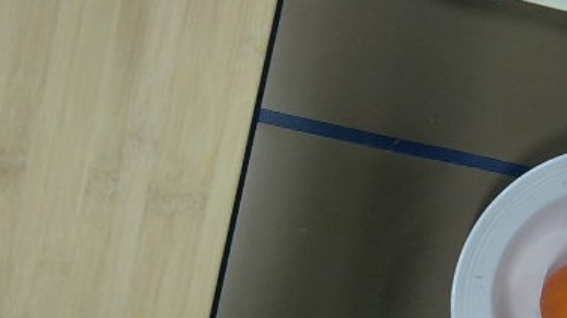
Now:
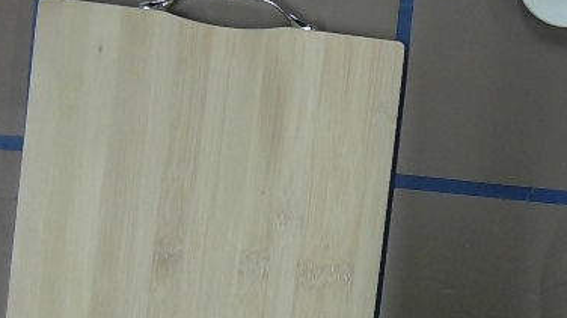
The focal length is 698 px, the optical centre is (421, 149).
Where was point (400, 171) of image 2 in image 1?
[265, 106]
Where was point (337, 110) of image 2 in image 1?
[203, 37]
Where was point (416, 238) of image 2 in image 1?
[275, 176]
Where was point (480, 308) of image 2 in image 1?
[332, 249]
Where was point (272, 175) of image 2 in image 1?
[128, 95]
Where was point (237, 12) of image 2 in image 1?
out of view
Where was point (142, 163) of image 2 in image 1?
out of view
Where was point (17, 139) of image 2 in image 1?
out of view
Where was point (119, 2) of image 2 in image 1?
out of view
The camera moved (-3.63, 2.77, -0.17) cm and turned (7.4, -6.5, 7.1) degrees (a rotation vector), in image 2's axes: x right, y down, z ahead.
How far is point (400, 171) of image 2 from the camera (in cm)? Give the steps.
Match in image 1: (265, 106)
Lens distortion: small
Corrected for the turn = (265, 106) rotated by (-7.4, 6.5, -7.1) degrees = (348, 211)
Disparity in x = 348 - 400 = -52 px
Pixels from centre = 348 - 421 = -73 px
Depth = (focal length * move right - pixels from centre * move ahead) / disparity = (698 * (-3.63) - (-73) * (-0.17)) / (-52) = (-2533.74 - 12.41) / (-52) = -2546.15 / (-52) = 49.0 cm
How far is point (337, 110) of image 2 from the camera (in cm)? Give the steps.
Match in image 1: (203, 37)
Lens distortion: small
Corrected for the turn = (203, 37) rotated by (-7.4, 6.5, -7.1) degrees = (283, 152)
Disparity in x = 283 - 337 = -54 px
Pixels from centre = 283 - 421 = -138 px
Depth = (focal length * move right - pixels from centre * move ahead) / disparity = (698 * (-3.63) - (-138) * (-0.17)) / (-54) = (-2533.74 - 23.46) / (-54) = -2557.2 / (-54) = 47.4 cm
